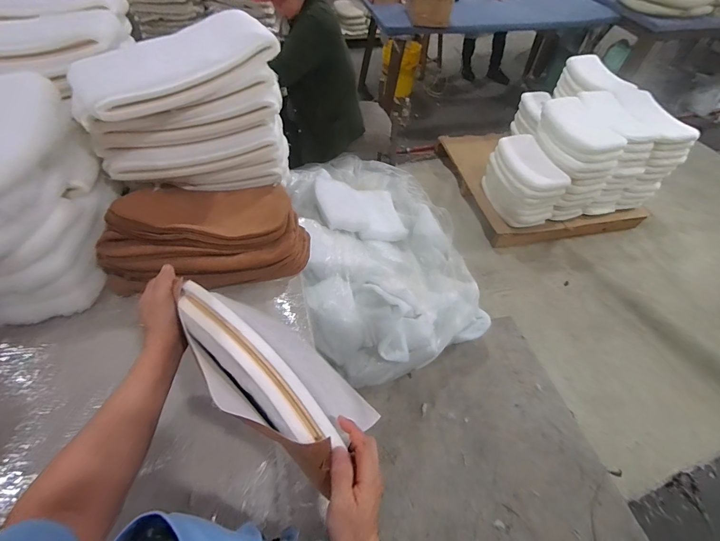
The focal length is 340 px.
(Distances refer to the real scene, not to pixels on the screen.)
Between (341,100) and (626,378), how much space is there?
1.82 meters

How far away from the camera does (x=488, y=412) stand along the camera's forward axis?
1429mm

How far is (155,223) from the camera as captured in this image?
889 mm

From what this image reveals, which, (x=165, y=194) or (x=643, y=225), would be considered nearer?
(x=165, y=194)

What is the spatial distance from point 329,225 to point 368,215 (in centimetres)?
28.5

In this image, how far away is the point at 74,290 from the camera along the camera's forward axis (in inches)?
31.71

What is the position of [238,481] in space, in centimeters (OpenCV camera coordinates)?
(-22.9, 39.6, 64.1)

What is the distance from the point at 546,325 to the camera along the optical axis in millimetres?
1714

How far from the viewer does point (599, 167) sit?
1658 mm

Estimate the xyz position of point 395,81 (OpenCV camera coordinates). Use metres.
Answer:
(0.261, -1.394, 2.510)

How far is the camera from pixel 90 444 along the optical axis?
39.5 centimetres

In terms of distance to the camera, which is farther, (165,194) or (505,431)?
(505,431)

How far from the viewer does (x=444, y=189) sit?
2254mm

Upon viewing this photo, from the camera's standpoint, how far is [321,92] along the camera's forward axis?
160.5cm

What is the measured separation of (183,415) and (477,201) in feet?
6.41

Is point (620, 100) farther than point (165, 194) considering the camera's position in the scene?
Yes

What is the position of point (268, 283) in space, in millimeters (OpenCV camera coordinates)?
(-246, 35, 919)

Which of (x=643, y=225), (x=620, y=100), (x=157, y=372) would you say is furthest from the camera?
(x=643, y=225)

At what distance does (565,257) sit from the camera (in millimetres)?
1976

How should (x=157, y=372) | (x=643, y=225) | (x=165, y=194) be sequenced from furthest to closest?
(x=643, y=225) > (x=165, y=194) > (x=157, y=372)

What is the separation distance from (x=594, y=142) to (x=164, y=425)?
2.04 m

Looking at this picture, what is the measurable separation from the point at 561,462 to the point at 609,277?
1085 millimetres

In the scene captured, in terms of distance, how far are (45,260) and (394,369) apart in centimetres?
107.5
